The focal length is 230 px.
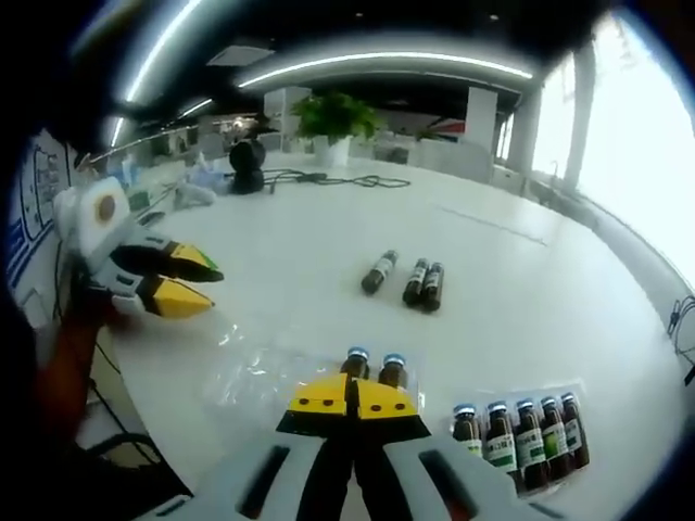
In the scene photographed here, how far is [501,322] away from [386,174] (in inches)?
27.39

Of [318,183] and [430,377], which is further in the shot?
[318,183]

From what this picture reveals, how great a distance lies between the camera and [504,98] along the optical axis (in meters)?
3.01

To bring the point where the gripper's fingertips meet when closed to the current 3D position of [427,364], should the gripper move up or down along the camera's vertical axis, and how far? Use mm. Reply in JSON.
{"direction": "down", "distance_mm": 20}

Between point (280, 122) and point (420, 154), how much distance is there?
336.5 centimetres

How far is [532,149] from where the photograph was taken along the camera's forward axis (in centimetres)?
254.1

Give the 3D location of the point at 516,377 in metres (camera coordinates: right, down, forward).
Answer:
(0.131, 0.093, 0.143)

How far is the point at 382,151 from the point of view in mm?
3344

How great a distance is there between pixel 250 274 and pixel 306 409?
7.87 inches

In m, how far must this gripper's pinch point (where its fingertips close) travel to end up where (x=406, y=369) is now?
0.04

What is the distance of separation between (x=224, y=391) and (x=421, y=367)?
0.482 ft

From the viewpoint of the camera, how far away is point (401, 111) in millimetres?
3957

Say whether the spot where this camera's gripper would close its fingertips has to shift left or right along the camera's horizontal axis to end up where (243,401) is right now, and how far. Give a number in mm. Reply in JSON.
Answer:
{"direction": "left", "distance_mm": 90}

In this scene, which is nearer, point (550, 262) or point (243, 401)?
point (243, 401)

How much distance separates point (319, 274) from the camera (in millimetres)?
250

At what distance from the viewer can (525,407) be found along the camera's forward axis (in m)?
0.10

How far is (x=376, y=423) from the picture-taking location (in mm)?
69

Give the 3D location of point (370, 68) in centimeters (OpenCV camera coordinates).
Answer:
(21.1, -384.8, 323.0)

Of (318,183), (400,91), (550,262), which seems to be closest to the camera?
(550,262)

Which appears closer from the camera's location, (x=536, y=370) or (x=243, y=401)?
(x=243, y=401)

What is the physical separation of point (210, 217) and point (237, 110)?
5425 mm

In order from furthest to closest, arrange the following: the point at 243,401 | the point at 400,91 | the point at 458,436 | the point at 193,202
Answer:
the point at 400,91, the point at 193,202, the point at 243,401, the point at 458,436

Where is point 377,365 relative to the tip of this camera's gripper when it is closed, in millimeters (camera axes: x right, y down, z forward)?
(2, 18, 31)

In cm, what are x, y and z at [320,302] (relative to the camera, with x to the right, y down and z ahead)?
(-3.7, 3.4, 21.2)

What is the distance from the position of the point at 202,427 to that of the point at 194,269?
12.8cm

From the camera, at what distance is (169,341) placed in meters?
0.14

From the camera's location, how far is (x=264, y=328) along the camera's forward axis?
0.18 meters
